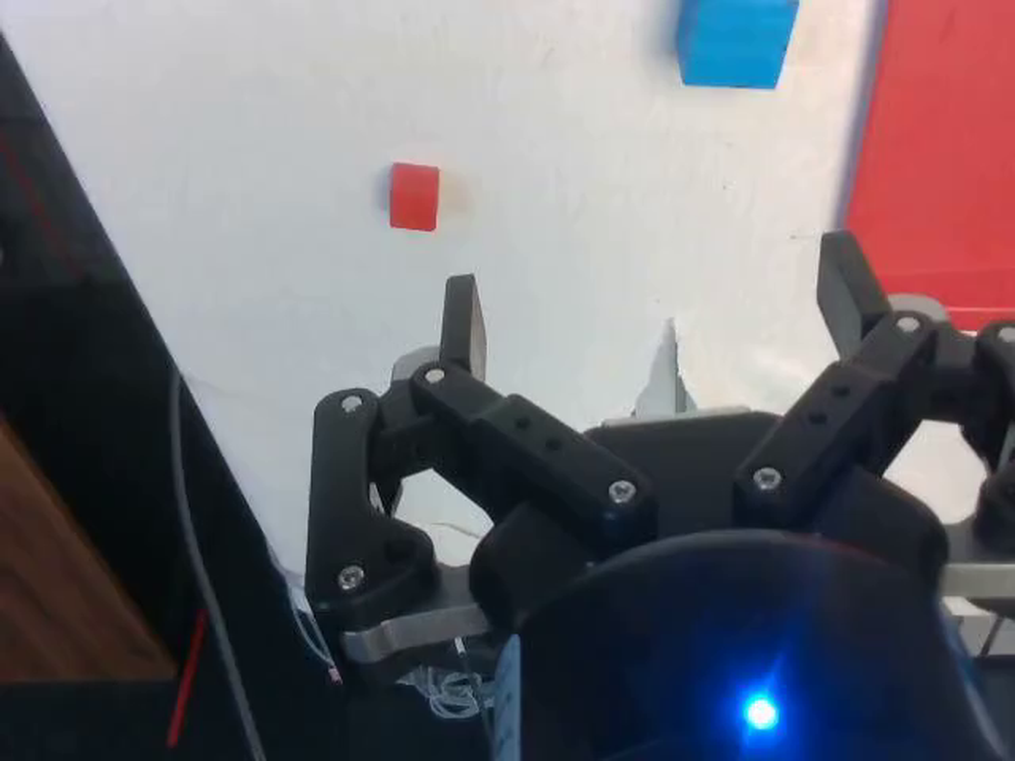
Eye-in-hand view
How wide is the block at column 414, row 183 from the gripper's point of view (mm)?
29
How far off is the block at column 414, row 183 from whoever took this picture (mm)?
595
